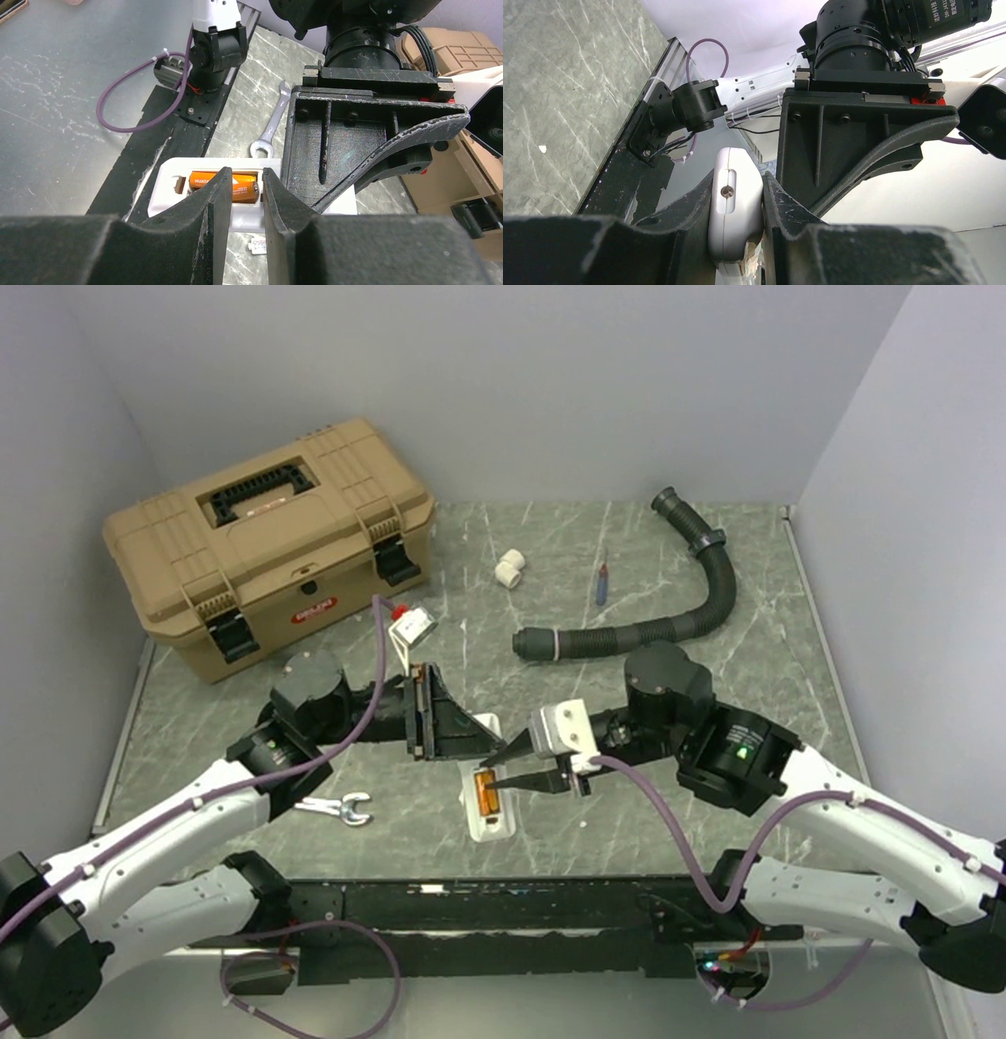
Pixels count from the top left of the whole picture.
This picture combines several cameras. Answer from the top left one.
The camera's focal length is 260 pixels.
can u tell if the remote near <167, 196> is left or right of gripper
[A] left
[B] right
A
